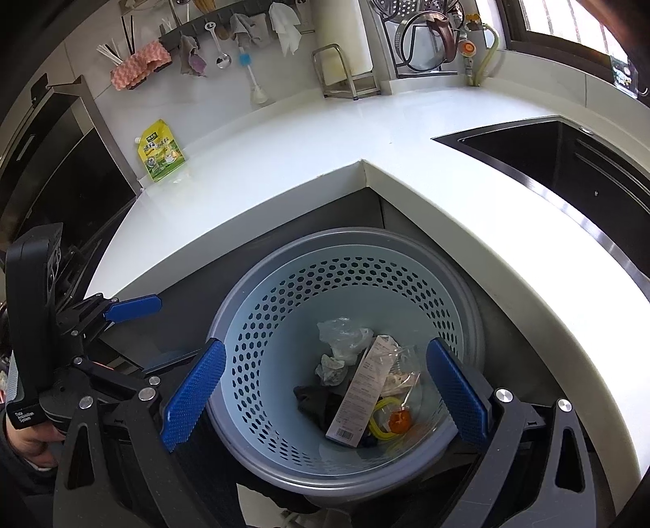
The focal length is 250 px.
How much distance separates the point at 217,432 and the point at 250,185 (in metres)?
0.273

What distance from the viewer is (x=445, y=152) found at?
0.716 feet

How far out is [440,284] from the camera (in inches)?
8.66

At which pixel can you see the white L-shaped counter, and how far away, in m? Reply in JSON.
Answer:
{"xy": [309, 138], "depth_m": 0.351}

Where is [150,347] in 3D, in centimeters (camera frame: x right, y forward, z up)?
(-28.6, 32.2, -11.3)

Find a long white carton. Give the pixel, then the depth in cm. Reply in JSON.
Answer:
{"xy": [360, 390], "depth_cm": 36.4}

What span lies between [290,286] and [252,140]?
365 millimetres

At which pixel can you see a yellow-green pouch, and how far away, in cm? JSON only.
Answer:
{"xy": [161, 152], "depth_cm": 56.7}

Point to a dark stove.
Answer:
(61,171)

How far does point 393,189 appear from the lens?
221 millimetres

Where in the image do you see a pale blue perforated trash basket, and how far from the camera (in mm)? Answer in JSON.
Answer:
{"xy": [264, 309], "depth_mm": 307}

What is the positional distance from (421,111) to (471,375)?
1.415 feet

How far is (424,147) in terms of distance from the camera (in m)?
0.237

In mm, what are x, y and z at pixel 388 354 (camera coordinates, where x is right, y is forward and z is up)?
(101, 385, -126)

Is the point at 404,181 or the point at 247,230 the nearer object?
the point at 404,181

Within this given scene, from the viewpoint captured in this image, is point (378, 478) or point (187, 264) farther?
point (187, 264)

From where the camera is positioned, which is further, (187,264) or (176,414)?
(187,264)

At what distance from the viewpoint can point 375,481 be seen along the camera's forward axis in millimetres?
120

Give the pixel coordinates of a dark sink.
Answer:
[569,154]

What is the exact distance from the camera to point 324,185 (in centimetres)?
25.7

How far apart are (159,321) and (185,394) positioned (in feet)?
0.960

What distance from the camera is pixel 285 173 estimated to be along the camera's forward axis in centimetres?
27.7

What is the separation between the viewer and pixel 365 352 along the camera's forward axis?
391 mm
